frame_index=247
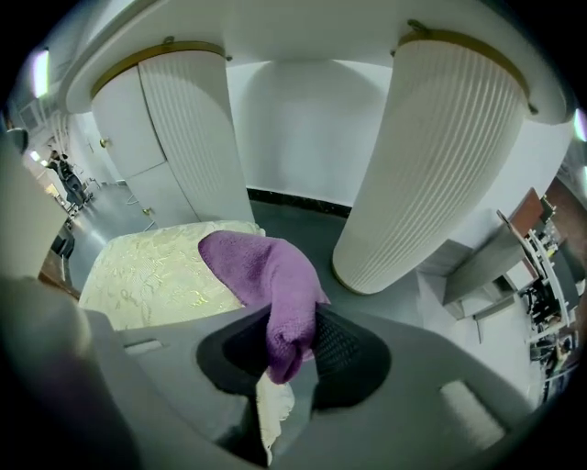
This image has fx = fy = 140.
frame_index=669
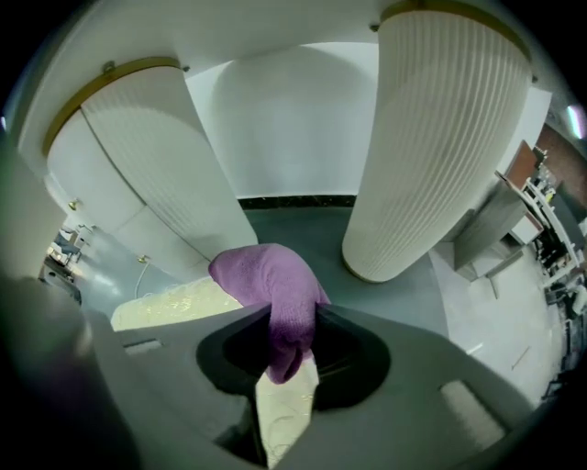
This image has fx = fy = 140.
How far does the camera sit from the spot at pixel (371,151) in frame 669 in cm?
approximately 27.5 cm
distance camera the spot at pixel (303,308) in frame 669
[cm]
approximately 9.2 cm
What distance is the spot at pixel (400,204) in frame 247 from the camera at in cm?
approximately 22.8 cm
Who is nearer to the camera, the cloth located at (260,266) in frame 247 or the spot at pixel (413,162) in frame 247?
the cloth located at (260,266) in frame 247
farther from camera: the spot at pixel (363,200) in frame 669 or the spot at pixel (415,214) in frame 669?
the spot at pixel (363,200) in frame 669
